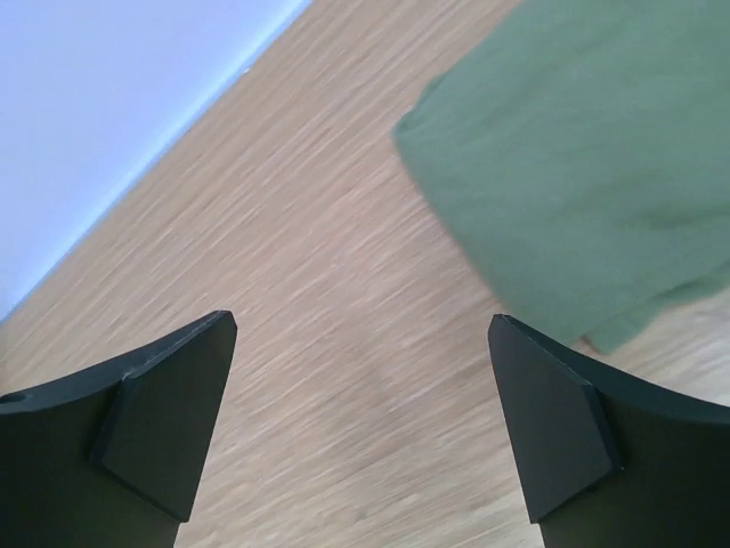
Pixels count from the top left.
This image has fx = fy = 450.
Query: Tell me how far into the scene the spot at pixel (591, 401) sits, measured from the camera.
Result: Approximately 85 mm
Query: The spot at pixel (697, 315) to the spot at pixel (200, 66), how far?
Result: Approximately 520 mm
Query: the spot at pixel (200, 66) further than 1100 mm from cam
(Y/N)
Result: N
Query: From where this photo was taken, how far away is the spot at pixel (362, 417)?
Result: Approximately 316 mm
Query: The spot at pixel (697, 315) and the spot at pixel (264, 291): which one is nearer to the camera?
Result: The spot at pixel (697, 315)
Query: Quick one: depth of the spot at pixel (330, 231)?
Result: Approximately 373 mm
